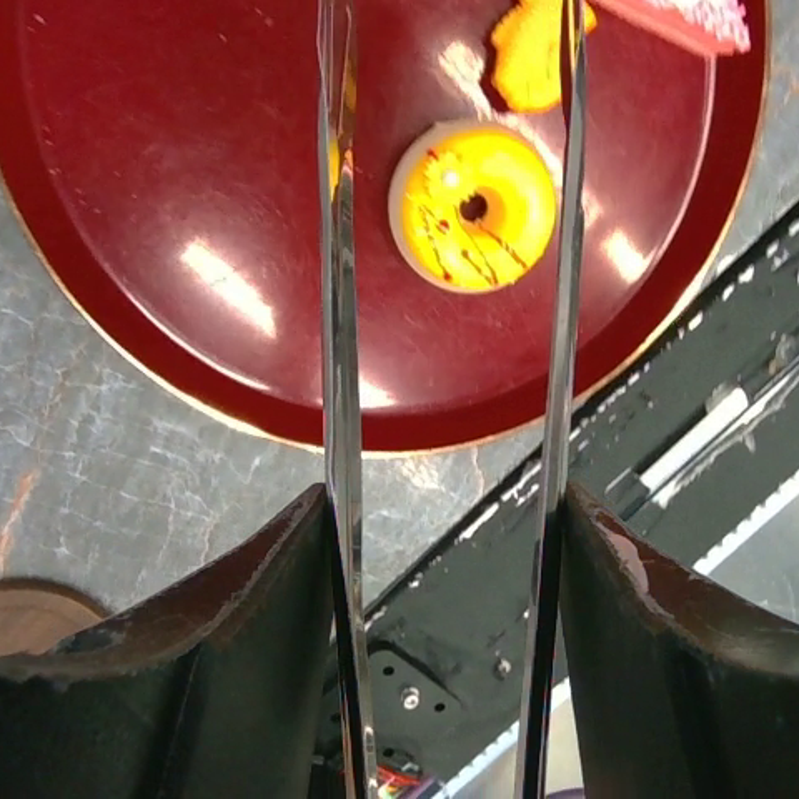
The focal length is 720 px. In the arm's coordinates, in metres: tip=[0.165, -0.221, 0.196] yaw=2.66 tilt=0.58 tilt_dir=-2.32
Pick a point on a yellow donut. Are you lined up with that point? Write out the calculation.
Yellow donut: at (470, 190)
Spot straight below the gripper: (374, 315)
Gap right in the image ≈ 0.038 m
Gap up in the image ≈ 0.055 m
Image right, in the arm's axes = (cos(yaw), sin(yaw)) = (cos(2.66), sin(2.66)) = (-0.886, 0.463)
Image up, in the arm's axes = (-sin(yaw), cos(yaw)) = (-0.463, -0.886)
Move = gap right × image right + gap up × image up = 0.038 × (-0.886, 0.463) + 0.055 × (-0.463, -0.886) = (-0.059, -0.031) m
New position = tip + move = (0.165, -0.221) + (-0.059, -0.031) = (0.106, -0.252) m
Distance to move = √((-0.059)² + (-0.031)²) = 0.067 m
Lined up (within 0.02 m)? 0.067 ≥ 0.02, so no
